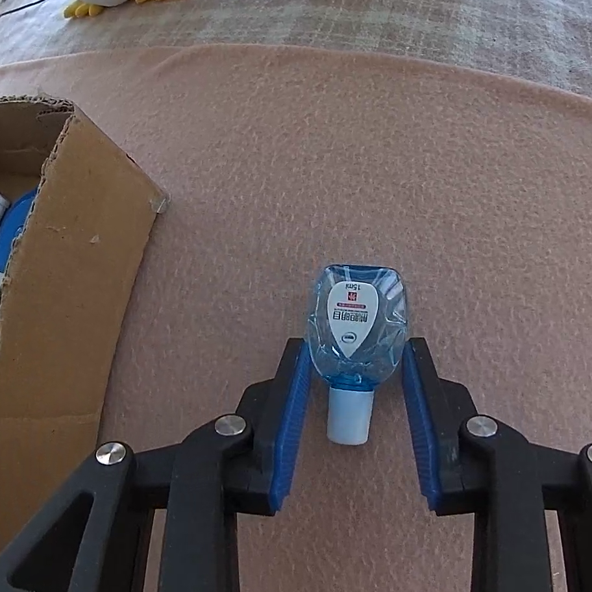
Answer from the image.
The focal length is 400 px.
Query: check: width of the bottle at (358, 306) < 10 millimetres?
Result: No
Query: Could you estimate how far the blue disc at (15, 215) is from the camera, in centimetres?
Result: The camera is 14.0 centimetres from the blue disc at (15, 215).
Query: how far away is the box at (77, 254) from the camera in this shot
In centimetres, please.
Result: Roughly 10.6 centimetres.
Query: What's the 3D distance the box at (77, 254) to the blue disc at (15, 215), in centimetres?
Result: Roughly 8.3 centimetres in a straight line.
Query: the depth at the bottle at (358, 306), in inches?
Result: Close to 4.4 inches.
